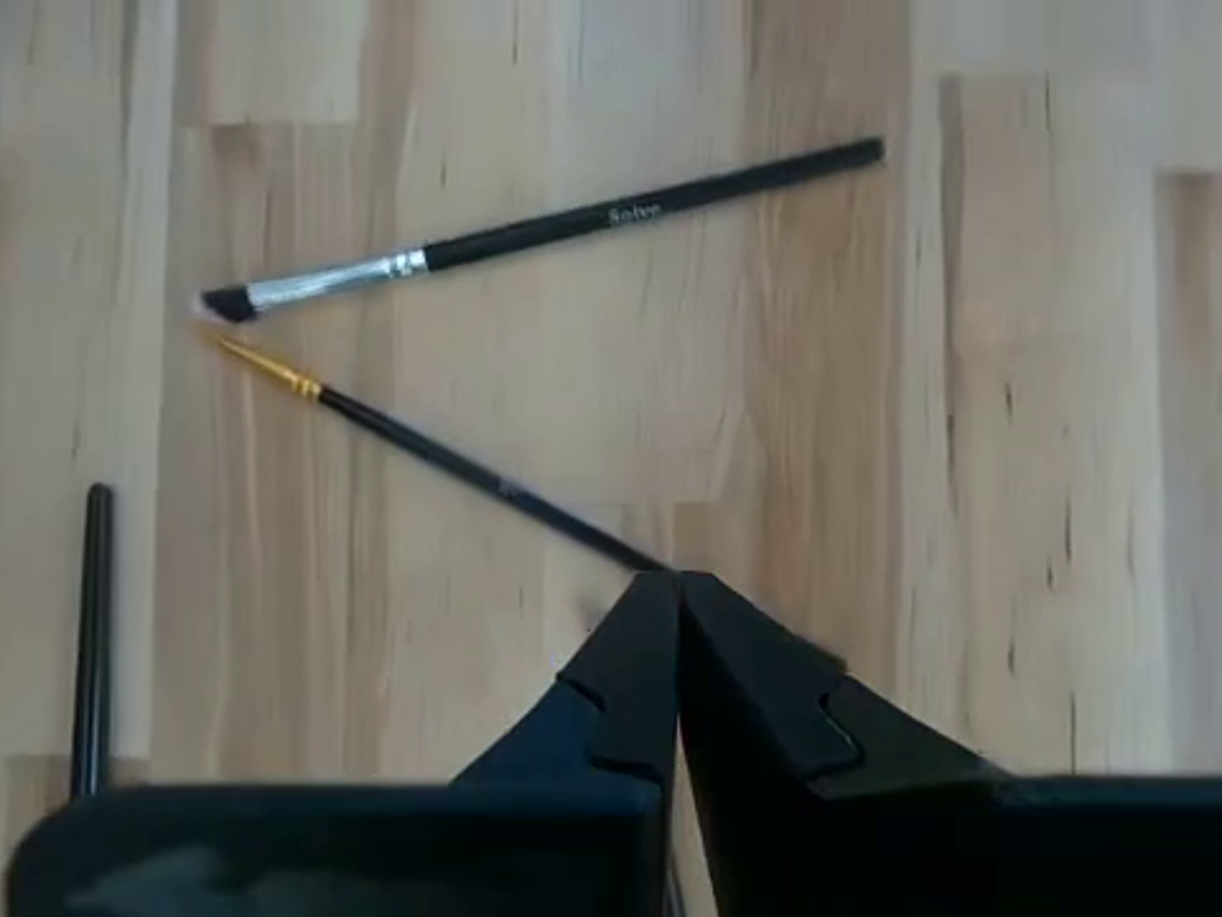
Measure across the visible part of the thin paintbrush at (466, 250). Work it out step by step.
Physical size ≈ 15.7 cm
Edges: (200, 312), (882, 154)
Apparent size = sqrt((882 - 200)^2 + (312 - 154)^2) = 700 px
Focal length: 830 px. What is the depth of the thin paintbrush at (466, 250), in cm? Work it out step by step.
Distance from the camera = focal length * physical size / apparent size = 830 * 15.7 / 700 = 18.6 cm
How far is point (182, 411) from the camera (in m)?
0.185
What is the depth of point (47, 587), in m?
0.183
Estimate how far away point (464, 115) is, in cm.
18.7
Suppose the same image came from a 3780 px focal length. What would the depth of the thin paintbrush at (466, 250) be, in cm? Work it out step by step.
Distance from the camera = focal length * physical size / apparent size = 3780 * 15.7 / 700 = 84.8 cm
